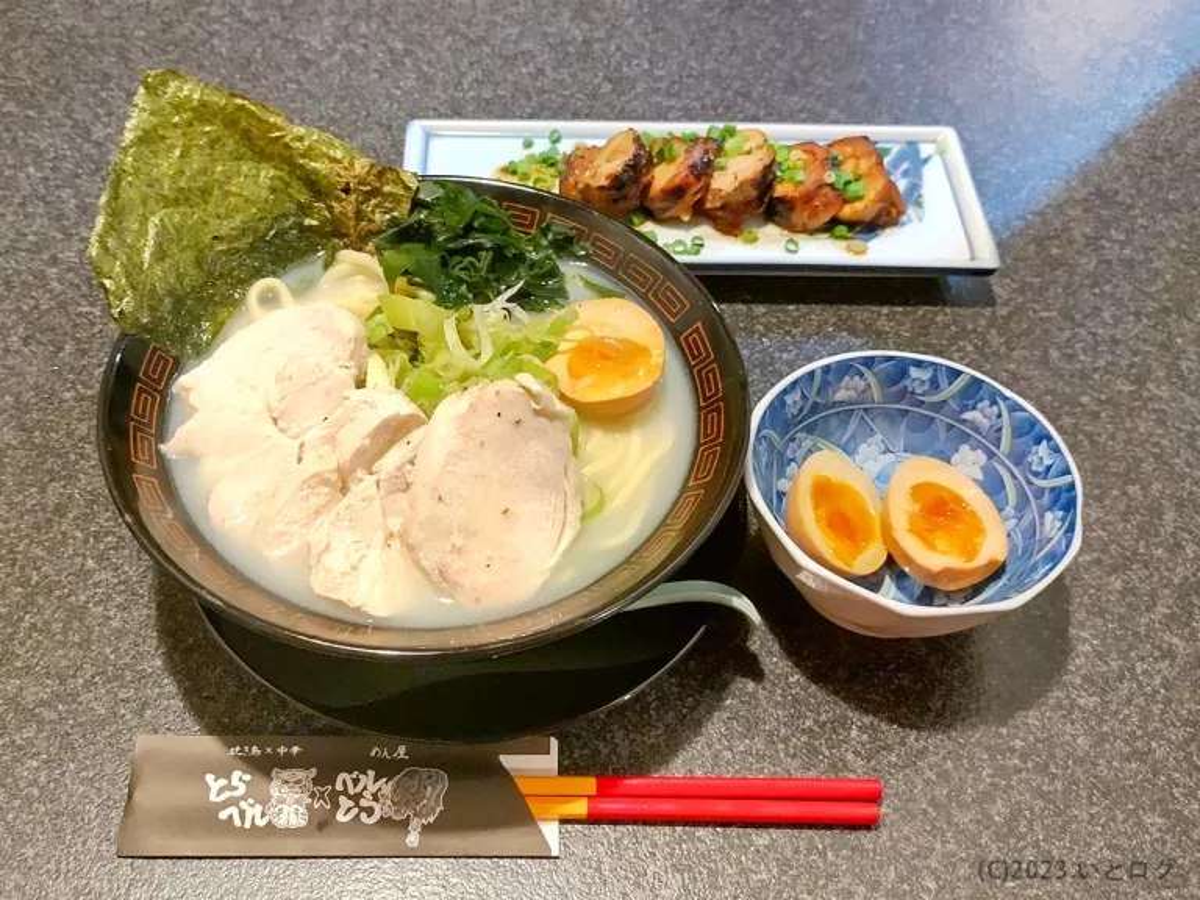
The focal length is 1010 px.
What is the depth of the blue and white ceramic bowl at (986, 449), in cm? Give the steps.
Edge pixels: (747, 489), (1082, 489)
Physical span ≈ 12.6 cm
Apparent span = 1082 - 747 = 335 px
Depth = focal length · physical span / apparent span = 1010 · 12.6 / 335 = 38.0 cm
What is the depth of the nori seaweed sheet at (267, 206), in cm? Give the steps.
Edge pixels: (136, 91), (408, 213)
Physical span ≈ 11.4 cm
Apparent span = √((408 - 136)² + (213 - 91)²) = 298 px
Depth = focal length · physical span / apparent span = 1010 · 11.4 / 298 = 38.6 cm
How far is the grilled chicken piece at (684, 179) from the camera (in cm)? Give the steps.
Edge pixels: (697, 137), (662, 221)
Physical span ≈ 4.4 cm
Apparent span = √((697 - 662)² + (221 - 137)²) = 91 px
Depth = focal length · physical span / apparent span = 1010 · 4.4 / 91 = 48.8 cm
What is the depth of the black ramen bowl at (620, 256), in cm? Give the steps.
Edge pixels: (97, 415), (749, 415)
Physical span ≈ 21.1 cm
Apparent span = 749 - 97 = 652 px
Depth = focal length · physical span / apparent span = 1010 · 21.1 / 652 = 32.7 cm
